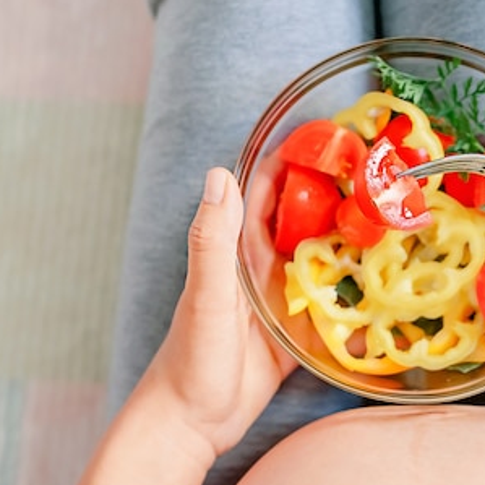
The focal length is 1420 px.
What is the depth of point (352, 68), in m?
0.658
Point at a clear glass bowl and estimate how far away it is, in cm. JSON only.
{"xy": [339, 96], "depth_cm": 66.5}
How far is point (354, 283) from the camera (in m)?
0.644
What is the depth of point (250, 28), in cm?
69.2
